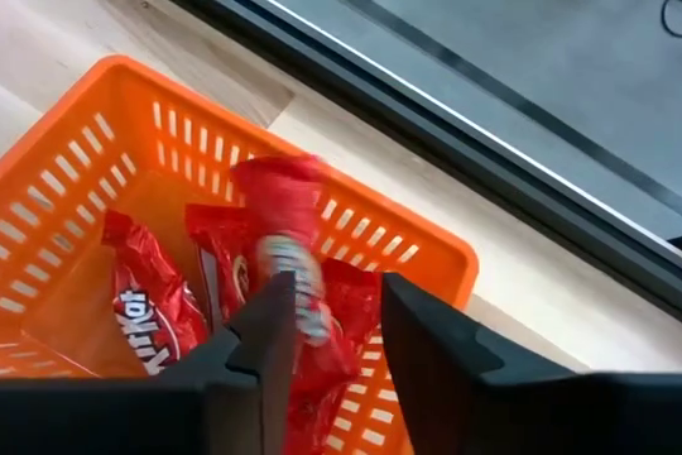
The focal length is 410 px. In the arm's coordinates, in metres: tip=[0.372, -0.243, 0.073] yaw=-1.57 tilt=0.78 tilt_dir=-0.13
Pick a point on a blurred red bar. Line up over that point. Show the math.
Blurred red bar: at (287, 254)
Where the gripper would land: (326, 319)
Offset right in the image ≈ -0.014 m
Offset up in the image ≈ 0.021 m
Image right, in the arm's axes = (cos(yaw), sin(yaw)) = (cos(-1.57), sin(-1.57)) = (0.001, -1.000)
Image up, in the arm's axes = (-sin(yaw), cos(yaw)) = (1.000, 0.001)
Move = offset right × image right + offset up × image up = -0.014 × (0.001, -1.000) + 0.021 × (1.000, 0.001) = (0.021, 0.014) m
New position = tip + move = (0.372, -0.243) + (0.021, 0.014) = (0.393, -0.229) m
Length of the move = √(0.021² + 0.014²) = 0.025 m
Lined up already (within 0.02 m)? 0.025 ≥ 0.02, so no
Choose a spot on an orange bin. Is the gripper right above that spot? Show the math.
Orange bin: at (59, 215)
Where the gripper would land: (326, 319)
Offset right in the image ≈ -0.099 m
Offset up in the image ≈ 0.037 m
Image right, in the arm's axes = (cos(yaw), sin(yaw)) = (cos(-1.57), sin(-1.57)) = (0.001, -1.000)
Image up, in the arm's axes = (-sin(yaw), cos(yaw)) = (1.000, 0.001)
Move = offset right × image right + offset up × image up = -0.099 × (0.001, -1.000) + 0.037 × (1.000, 0.001) = (0.037, 0.099) m
New position = tip + move = (0.372, -0.243) + (0.037, 0.099) = (0.409, -0.144) m
Length of the move = √(0.037² + 0.099²) = 0.106 m
Lined up (within 0.02 m)? 0.106 ≥ 0.02, so no
